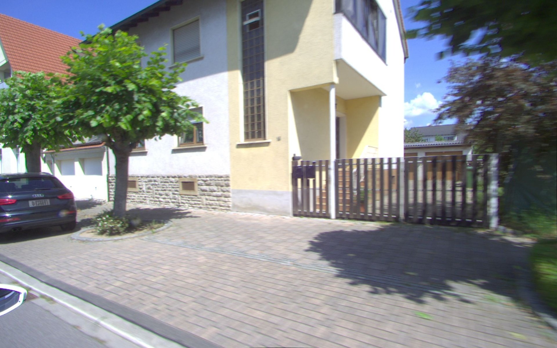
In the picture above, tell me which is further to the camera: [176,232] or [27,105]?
[27,105]

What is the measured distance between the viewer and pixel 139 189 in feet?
41.1

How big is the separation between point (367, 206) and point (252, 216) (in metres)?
3.35

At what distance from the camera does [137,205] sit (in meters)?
11.9

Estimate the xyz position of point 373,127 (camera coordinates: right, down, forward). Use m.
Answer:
(3.79, -1.99, 11.45)

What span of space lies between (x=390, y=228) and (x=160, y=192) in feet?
29.7

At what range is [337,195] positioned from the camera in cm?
766

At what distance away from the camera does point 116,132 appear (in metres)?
6.92

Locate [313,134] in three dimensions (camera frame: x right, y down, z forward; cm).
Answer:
(114, -143, 950)

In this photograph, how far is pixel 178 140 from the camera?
11143 millimetres

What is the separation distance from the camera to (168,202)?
11503mm

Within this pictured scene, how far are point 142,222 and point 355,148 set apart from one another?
8.42 meters

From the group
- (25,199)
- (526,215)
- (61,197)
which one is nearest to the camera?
(526,215)

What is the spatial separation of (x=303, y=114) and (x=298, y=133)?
2.34 ft

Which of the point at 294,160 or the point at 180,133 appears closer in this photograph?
the point at 180,133

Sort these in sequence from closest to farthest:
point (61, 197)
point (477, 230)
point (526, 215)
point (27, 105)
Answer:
point (526, 215) → point (477, 230) → point (61, 197) → point (27, 105)

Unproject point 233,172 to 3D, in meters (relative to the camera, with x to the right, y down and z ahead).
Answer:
(-1.51, -0.22, 9.56)

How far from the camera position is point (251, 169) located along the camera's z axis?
9134 mm

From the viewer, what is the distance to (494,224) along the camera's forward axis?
236 inches

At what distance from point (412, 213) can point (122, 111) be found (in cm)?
790

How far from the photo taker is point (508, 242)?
5.23 m

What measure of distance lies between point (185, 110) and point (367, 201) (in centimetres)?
513

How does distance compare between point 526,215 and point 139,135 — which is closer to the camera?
point 526,215
